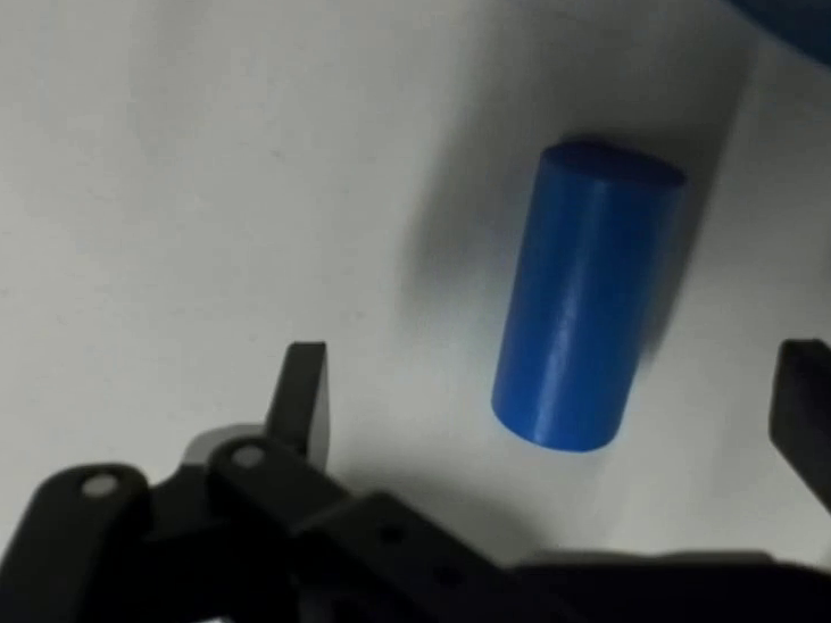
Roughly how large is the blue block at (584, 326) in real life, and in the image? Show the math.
Real size ≈ 6.4 cm
Opposite edges: (559, 450), (622, 146)
Size in pixels = √((622 − 559)² + (450 − 146)²) = 310 px
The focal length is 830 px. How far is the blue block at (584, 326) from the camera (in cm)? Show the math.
Depth = focal length × real size ÷ size in pixels = 830 × 6.4 ÷ 310 = 17.1 cm
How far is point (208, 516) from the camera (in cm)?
11.2
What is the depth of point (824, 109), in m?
0.178
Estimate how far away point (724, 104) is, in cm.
17.4
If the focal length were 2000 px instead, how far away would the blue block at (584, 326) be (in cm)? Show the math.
Depth = focal length × real size ÷ size in pixels = 2000 × 6.4 ÷ 310 = 41.3 cm
